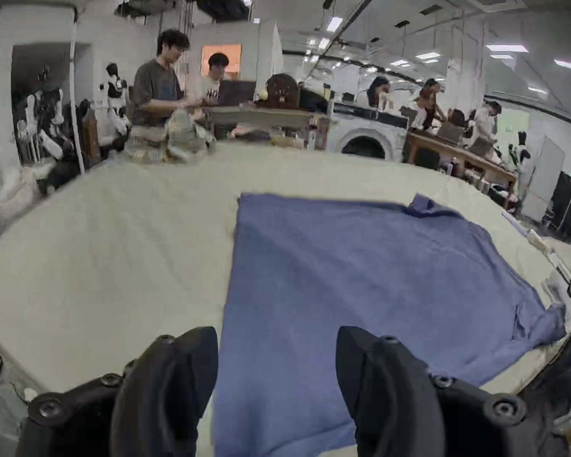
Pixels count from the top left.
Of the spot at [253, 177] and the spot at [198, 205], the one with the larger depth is the spot at [253, 177].
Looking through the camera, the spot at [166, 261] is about 0.302 metres away.
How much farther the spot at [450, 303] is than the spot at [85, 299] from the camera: 0.070 metres.
